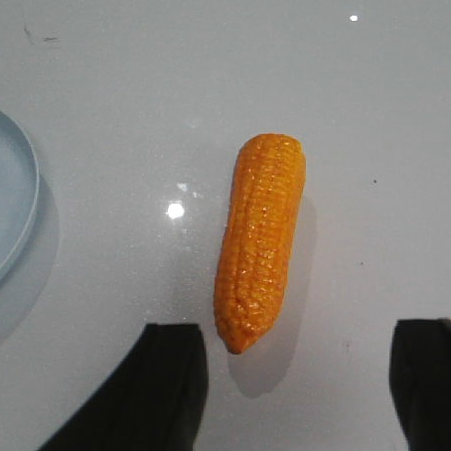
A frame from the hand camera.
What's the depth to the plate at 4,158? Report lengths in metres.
The depth is 0.332 metres.
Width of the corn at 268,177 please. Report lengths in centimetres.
Around 3.8 centimetres, I'd say.
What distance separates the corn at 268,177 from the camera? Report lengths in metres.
I'd estimate 0.281 metres.
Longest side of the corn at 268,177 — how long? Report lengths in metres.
It's about 0.131 metres long.
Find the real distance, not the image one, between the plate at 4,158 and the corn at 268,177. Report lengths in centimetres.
I'd say 18.8 centimetres.
